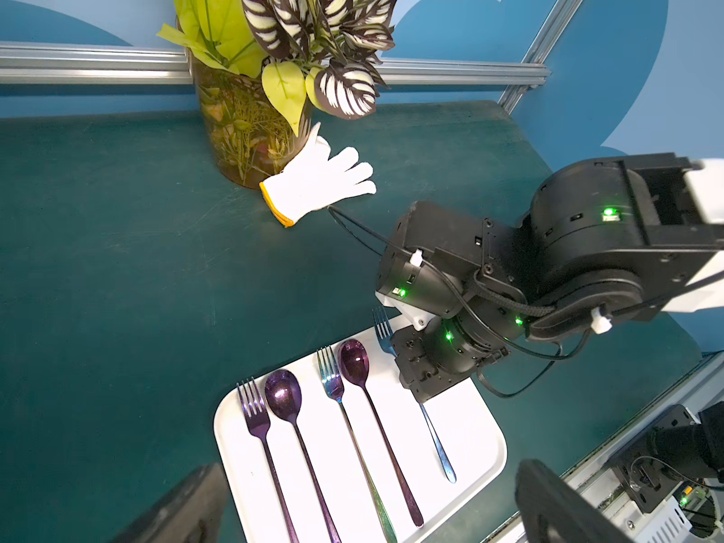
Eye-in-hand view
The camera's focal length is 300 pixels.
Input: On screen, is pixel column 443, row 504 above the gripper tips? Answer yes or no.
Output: no
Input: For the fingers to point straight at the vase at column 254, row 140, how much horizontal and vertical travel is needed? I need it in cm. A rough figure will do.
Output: 15 left / 7 up
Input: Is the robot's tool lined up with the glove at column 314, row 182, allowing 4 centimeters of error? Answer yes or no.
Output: no
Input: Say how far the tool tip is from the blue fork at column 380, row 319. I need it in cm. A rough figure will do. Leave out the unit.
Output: 33
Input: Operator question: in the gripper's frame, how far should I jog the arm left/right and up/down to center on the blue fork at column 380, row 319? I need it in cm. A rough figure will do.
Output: 1 right / 13 down
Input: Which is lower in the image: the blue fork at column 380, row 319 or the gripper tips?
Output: the gripper tips
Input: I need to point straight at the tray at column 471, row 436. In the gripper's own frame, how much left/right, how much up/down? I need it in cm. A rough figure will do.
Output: 13 right / 24 down
